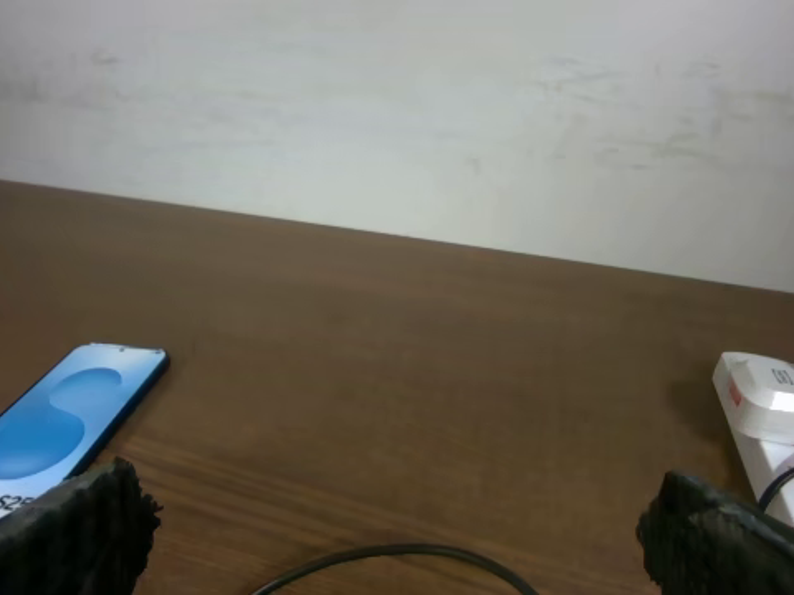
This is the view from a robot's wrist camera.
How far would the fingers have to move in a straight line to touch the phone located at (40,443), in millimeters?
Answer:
About 317 mm
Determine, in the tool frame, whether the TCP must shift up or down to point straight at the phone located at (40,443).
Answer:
Down
